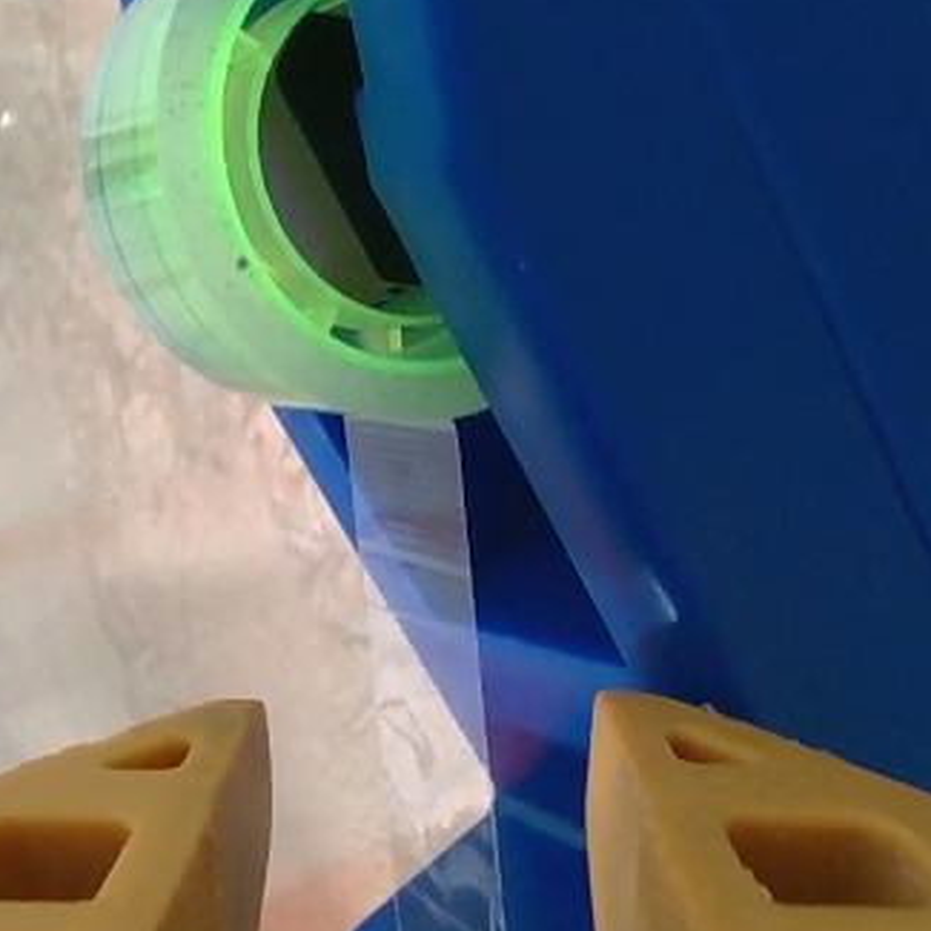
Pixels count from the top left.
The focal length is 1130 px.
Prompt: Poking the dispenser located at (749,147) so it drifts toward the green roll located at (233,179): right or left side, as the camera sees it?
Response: Right

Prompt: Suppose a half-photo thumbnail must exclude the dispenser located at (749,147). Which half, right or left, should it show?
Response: Left

